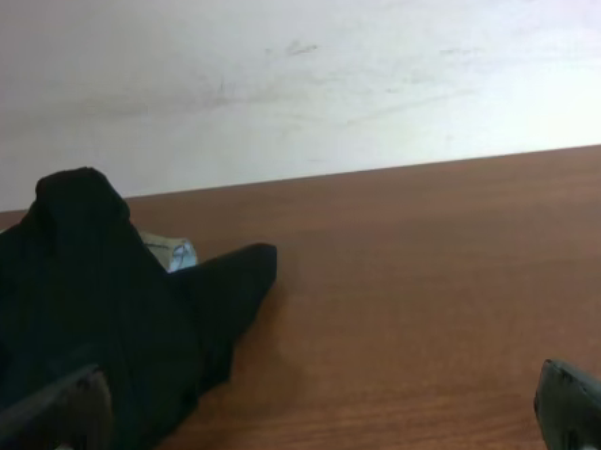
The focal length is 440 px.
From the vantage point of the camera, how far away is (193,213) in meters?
0.593

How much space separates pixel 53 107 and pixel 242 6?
29.5cm

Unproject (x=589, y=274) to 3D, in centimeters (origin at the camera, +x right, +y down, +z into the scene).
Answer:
(25.0, 4.3, 36.3)

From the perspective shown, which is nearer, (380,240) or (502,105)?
(380,240)

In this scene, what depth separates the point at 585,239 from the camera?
0.407m

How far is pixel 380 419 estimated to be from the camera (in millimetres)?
279

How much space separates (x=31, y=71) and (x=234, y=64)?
26.5cm

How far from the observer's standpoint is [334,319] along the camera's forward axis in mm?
371

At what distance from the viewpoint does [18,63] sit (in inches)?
23.18

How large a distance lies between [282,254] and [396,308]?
0.488 ft

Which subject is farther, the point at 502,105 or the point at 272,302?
the point at 502,105

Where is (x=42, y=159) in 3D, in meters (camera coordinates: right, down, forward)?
(-0.369, -0.094, 0.655)

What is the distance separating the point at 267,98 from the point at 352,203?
0.182 metres

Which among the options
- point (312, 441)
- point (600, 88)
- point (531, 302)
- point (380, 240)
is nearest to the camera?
point (312, 441)

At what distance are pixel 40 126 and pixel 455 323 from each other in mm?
601

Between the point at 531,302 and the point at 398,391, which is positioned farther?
the point at 531,302

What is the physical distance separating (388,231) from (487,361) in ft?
0.656

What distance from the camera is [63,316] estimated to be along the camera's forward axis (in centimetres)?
28.1

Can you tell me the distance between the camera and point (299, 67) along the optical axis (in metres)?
0.564

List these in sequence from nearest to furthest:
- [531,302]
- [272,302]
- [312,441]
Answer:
[312,441] → [531,302] → [272,302]

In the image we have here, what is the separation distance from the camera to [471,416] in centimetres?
26.8

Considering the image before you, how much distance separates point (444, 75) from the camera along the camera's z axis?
55.6 centimetres

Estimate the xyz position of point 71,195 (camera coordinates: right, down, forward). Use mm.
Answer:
(-182, -23, 361)
